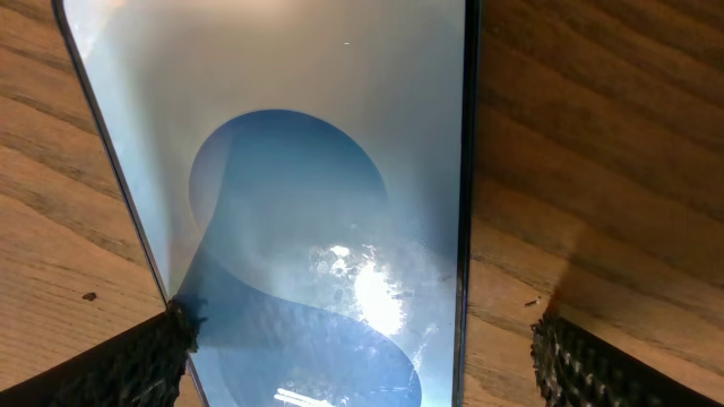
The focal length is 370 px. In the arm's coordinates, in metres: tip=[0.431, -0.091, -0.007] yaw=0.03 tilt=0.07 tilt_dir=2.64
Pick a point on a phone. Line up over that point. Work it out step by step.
Phone: pixel (306, 170)
Spot straight below the gripper: (361, 330)
Gap right in the image ≈ -0.013 m
Gap up in the image ≈ 0.043 m
Image right, in the arm's axes = (cos(yaw), sin(yaw)) = (cos(0.03), sin(0.03)) = (1.000, 0.030)
Image up, in the arm's axes = (-sin(yaw), cos(yaw)) = (-0.030, 1.000)
Move = gap right × image right + gap up × image up = -0.013 × (1.000, 0.030) + 0.043 × (-0.030, 1.000) = (-0.014, 0.043) m
Target = tip + move = (0.431, -0.091) + (-0.014, 0.043) = (0.417, -0.048) m
Length of the move = √((-0.014)² + 0.043²) = 0.045 m
Lined up before moving (within 0.02 m)? 0.045 ≥ 0.02, so no
